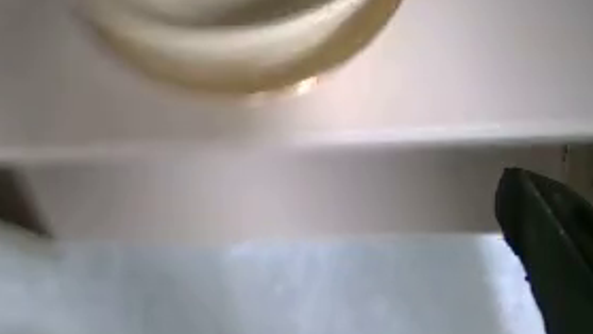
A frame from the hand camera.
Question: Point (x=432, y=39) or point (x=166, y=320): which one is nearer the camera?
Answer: Comparing point (x=432, y=39) and point (x=166, y=320), the smaller distance from the camera belongs to point (x=432, y=39).

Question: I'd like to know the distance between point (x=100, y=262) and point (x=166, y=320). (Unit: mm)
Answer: The segment joining point (x=100, y=262) and point (x=166, y=320) has a length of 91 millimeters.

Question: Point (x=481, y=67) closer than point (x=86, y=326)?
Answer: Yes.

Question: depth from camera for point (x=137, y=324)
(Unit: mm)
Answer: The z-distance from the camera to point (x=137, y=324) is 670 millimeters.

